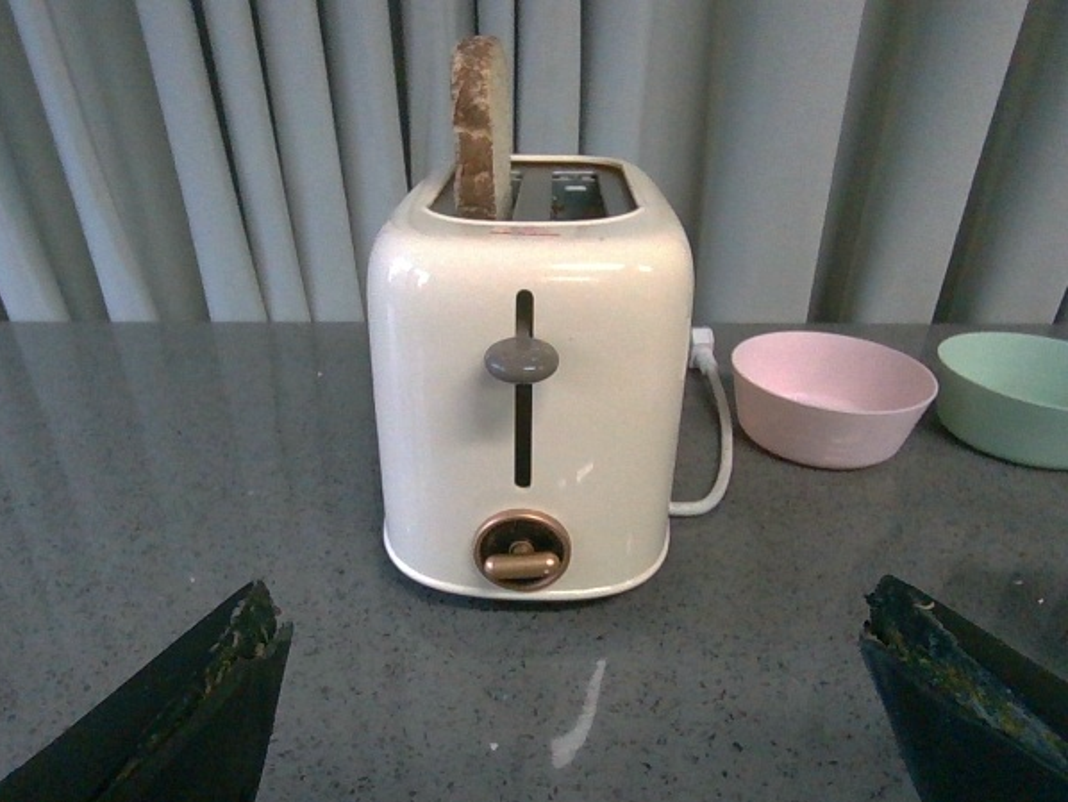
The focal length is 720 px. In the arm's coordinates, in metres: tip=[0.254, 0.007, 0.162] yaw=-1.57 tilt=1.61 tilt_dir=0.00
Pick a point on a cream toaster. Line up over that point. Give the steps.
Cream toaster: pixel (531, 383)
Spot straight below the gripper: below the picture
Gap right in the picture ≈ 0.004 m
Gap up in the picture ≈ 0.133 m
Picture right, in the arm's axes = (cos(yaw), sin(yaw)) = (cos(-1.57), sin(-1.57)) = (0.001, -1.000)
Picture up, in the arm's axes = (-sin(yaw), cos(yaw)) = (1.000, 0.001)
Move = gap right * picture right + gap up * picture up = 0.004 * (0.001, -1.000) + 0.133 * (1.000, 0.001) = (0.133, -0.004) m
New position = tip + move = (0.254, 0.007) + (0.133, -0.004) = (0.387, 0.003) m
Length of the move = sqrt(0.133^2 + (-0.004)^2) = 0.133 m
Lined up to begin with (within 0.02 m)? 0.133 >= 0.02, so no
